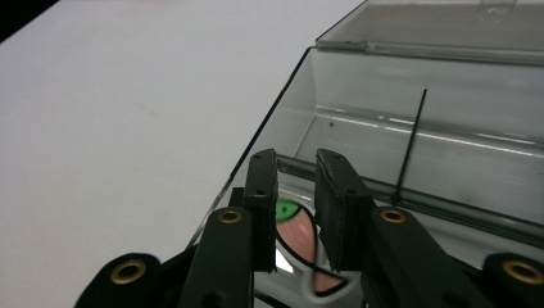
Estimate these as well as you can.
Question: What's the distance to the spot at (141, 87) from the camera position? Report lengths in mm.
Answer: approximately 256 mm

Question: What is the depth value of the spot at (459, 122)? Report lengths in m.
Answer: approximately 0.148 m

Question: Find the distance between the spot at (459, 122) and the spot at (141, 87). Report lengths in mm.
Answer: approximately 249 mm

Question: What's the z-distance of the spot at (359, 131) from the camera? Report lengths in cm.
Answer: approximately 16.6 cm

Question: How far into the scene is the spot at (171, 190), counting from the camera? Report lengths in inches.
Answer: approximately 7.0 in

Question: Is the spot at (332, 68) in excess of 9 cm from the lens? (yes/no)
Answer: yes

